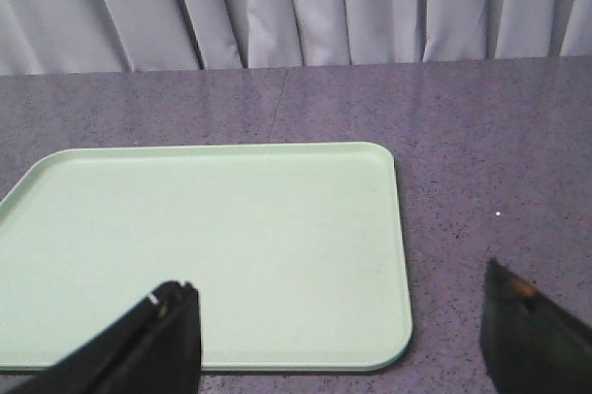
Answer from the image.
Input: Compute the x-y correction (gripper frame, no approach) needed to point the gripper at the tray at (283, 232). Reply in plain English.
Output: In the gripper frame, pointing the fingers straight at the tray at (283, 232) calls for a shift of 43 millimetres left and 131 millimetres down.
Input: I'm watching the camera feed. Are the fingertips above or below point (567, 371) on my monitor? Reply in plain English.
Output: In the image, the fingertips are above point (567, 371).
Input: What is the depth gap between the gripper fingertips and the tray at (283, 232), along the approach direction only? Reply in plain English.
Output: The remaining forward travel before the fingers are even with the tray is 297 millimetres.
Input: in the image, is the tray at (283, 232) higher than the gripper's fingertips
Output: Yes.
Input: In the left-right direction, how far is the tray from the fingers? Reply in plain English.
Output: With respect to the gripper tips, the lateral displacement of the tray is 43 millimetres left.
